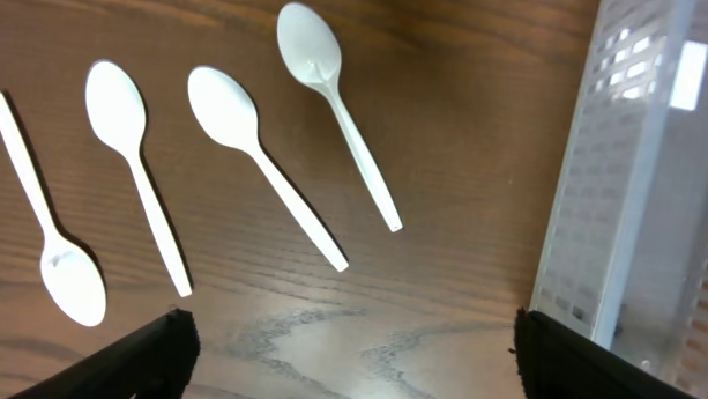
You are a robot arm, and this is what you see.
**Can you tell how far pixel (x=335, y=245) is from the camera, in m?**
0.259 m

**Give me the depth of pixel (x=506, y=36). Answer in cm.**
25.4 cm

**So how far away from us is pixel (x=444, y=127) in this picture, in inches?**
10.1 in

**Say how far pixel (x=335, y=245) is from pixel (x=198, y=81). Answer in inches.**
5.7 in

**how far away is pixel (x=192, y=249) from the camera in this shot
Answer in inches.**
10.1 in

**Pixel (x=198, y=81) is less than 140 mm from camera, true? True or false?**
false

